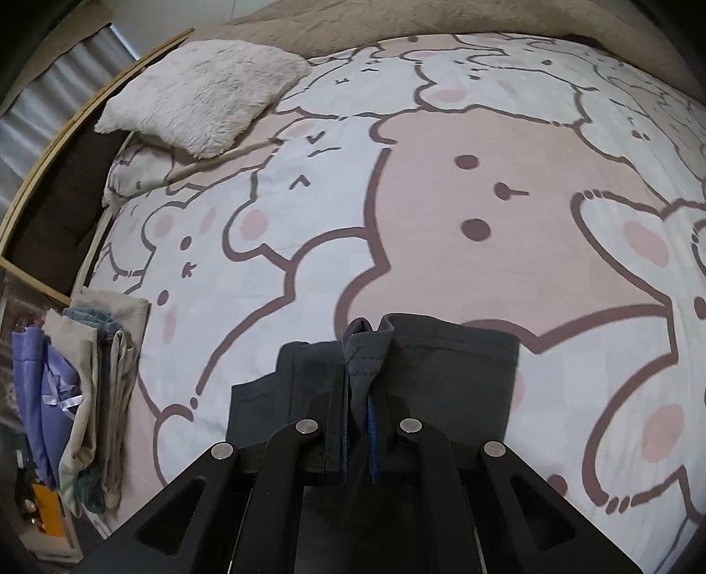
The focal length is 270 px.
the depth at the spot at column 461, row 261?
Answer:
7.5 inches.
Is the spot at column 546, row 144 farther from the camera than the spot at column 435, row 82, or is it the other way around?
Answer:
The spot at column 435, row 82.
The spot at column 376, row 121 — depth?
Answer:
11.5 inches.
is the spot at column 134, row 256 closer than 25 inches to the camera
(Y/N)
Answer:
Y.
